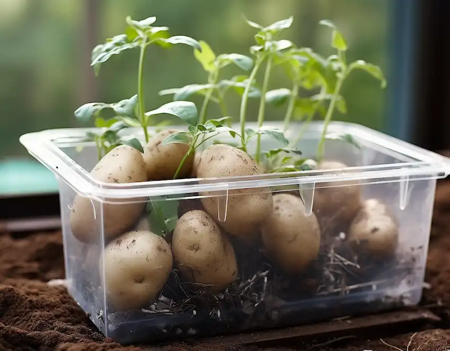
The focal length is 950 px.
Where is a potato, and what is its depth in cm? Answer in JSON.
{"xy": [112, 213], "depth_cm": 78.7}
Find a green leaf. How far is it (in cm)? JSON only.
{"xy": [187, 91], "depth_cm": 88.8}
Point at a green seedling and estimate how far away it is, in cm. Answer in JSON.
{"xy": [260, 56], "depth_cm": 89.8}
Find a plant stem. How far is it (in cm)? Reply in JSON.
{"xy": [263, 105], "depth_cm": 93.0}
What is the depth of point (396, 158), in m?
0.94
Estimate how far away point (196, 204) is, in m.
0.80
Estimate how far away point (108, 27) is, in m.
1.12
